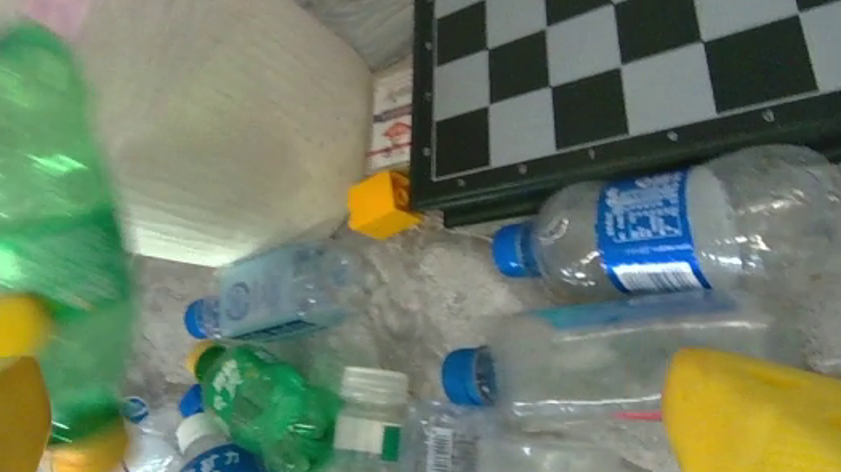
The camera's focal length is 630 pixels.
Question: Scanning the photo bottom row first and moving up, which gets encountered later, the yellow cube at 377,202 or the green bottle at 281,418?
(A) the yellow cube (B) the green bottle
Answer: A

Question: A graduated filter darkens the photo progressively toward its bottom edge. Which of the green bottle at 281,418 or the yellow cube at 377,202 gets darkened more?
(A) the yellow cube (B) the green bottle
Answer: B

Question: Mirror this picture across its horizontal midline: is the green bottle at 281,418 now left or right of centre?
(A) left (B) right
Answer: A

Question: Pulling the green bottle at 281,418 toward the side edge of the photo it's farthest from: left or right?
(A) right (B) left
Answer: A

